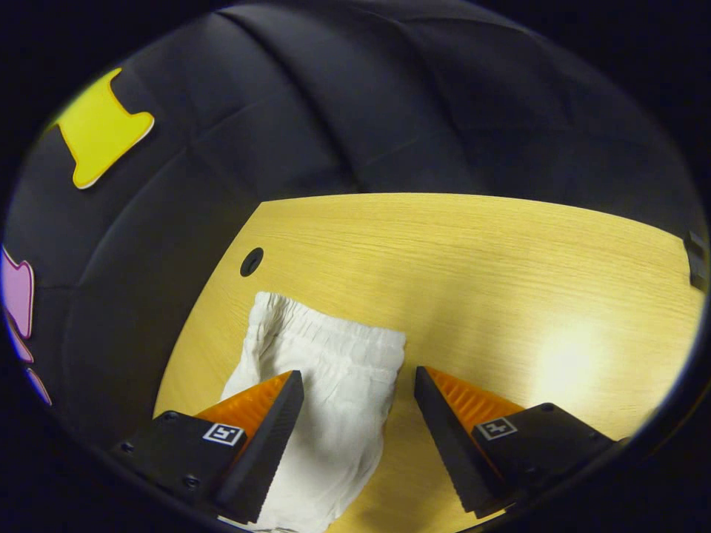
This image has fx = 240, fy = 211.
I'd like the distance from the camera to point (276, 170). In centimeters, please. The depth is 50.9 centimeters.
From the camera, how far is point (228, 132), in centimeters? The depth is 37.2 centimeters.
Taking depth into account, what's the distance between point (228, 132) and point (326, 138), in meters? approx 0.236 meters
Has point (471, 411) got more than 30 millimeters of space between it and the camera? yes
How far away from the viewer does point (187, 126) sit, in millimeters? It's 287 millimeters away.
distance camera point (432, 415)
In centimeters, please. 9.2 centimeters from the camera.
